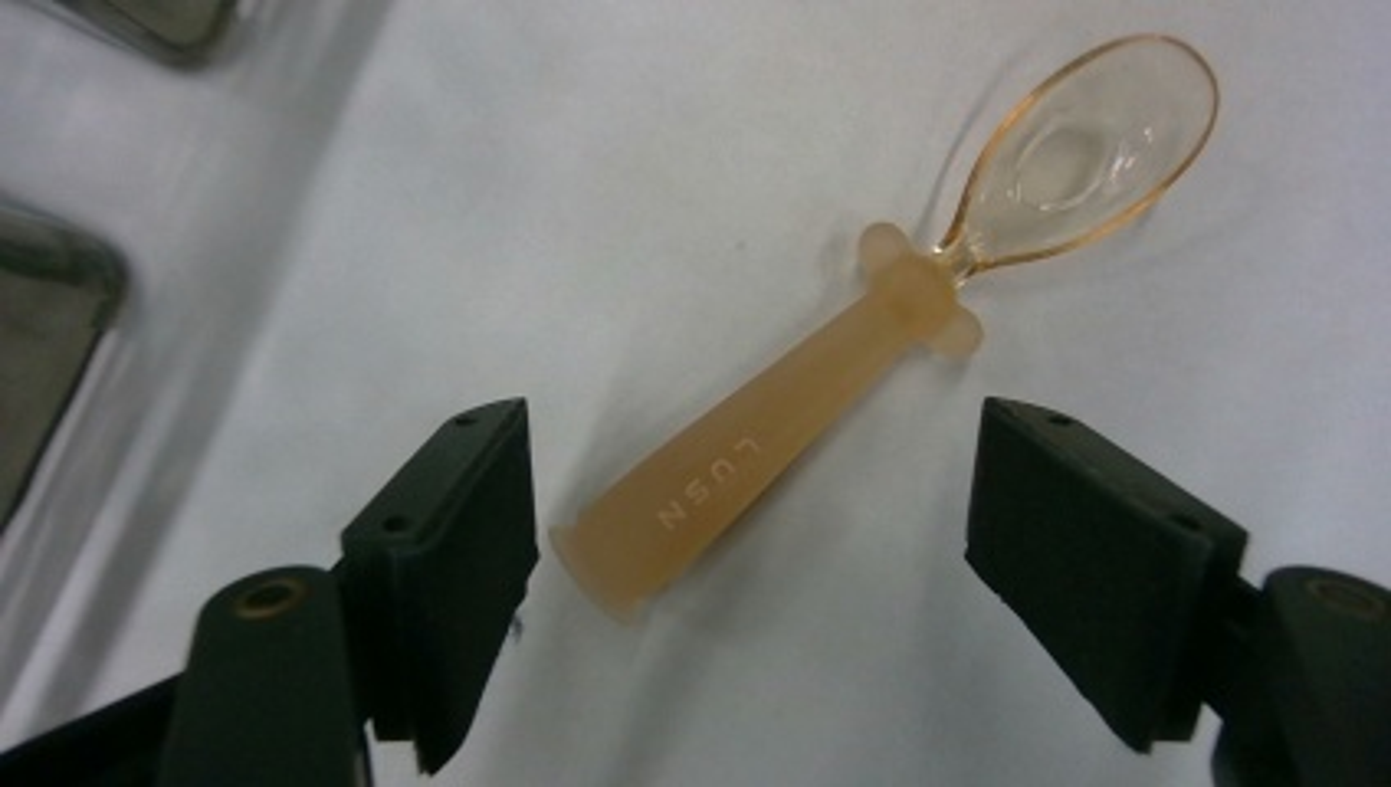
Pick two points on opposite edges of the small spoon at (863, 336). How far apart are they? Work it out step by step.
Actual span ≈ 14.5 cm
Edge pixels: (574, 578), (1199, 57)
Apparent span = √((1199 - 574)² + (578 - 57)²) = 814 px
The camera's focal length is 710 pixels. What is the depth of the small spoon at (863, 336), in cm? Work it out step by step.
Distance from the camera = focal length × actual span / apparent span = 710 × 14.5 / 814 = 12.6 cm
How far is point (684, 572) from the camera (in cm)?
12.9
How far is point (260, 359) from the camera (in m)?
0.129
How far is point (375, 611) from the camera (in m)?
0.064
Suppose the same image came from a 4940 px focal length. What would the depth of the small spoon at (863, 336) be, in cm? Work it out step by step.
Distance from the camera = focal length × actual span / apparent span = 4940 × 14.5 / 814 = 88.0 cm
